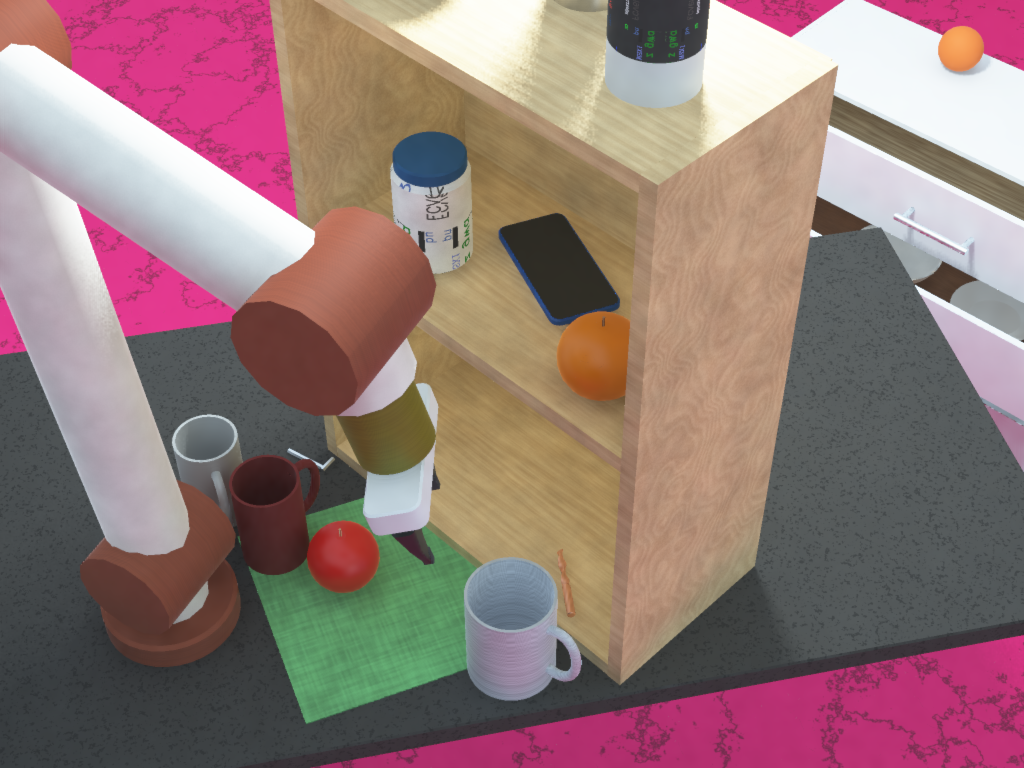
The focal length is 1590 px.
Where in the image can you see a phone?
(558, 268)

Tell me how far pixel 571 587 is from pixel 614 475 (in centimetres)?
16.3

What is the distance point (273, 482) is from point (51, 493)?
0.28 meters

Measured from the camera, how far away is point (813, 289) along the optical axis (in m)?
2.01

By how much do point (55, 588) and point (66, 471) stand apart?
166mm

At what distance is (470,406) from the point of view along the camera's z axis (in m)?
1.84

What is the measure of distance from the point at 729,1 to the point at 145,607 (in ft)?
8.96

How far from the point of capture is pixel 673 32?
116.1 centimetres

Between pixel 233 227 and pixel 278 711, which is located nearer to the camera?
pixel 233 227

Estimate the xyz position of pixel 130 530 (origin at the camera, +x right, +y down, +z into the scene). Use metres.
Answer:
(-0.362, 0.139, 1.506)

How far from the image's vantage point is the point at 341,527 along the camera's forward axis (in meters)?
1.65

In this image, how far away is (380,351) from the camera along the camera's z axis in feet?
3.72

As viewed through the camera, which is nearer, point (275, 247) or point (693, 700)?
point (275, 247)

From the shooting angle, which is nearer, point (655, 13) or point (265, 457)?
point (655, 13)

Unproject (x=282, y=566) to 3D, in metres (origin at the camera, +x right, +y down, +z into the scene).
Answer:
(-0.243, 0.194, 1.684)

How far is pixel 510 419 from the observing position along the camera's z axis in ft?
6.00

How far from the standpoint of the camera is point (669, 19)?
1153 millimetres

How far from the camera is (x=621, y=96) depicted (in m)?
1.21
